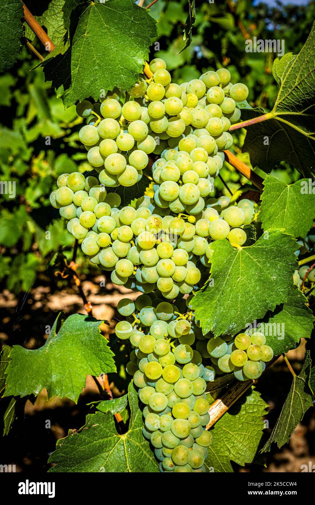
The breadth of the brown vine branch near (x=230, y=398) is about 0.011 m.
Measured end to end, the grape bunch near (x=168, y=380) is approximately 0.129 m.
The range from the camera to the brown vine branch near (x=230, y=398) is 0.405 m.
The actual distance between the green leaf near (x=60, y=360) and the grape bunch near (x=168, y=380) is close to 0.098 m.
